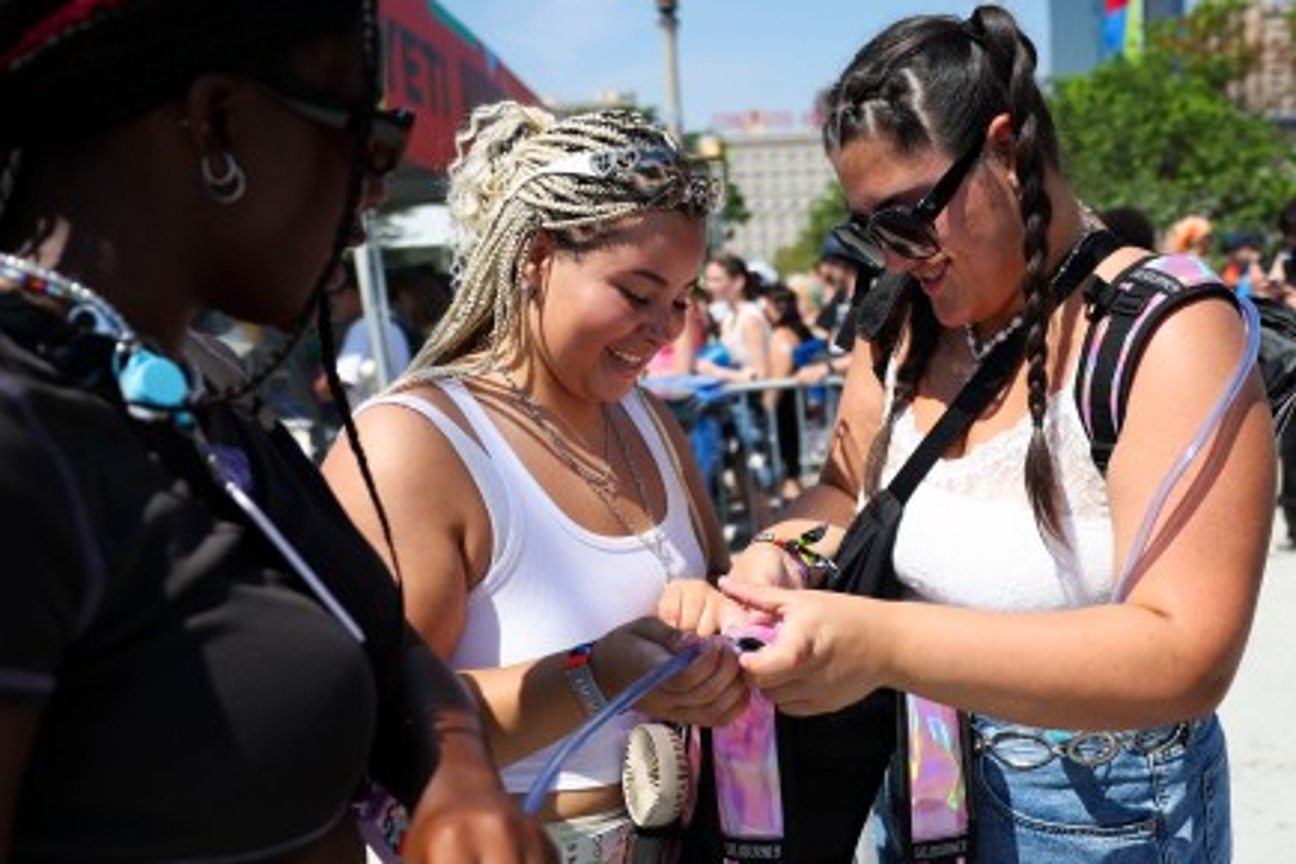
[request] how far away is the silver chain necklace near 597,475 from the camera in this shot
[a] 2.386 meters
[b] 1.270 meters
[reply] b
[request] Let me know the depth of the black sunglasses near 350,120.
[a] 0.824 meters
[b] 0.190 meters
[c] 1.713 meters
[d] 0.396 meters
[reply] a
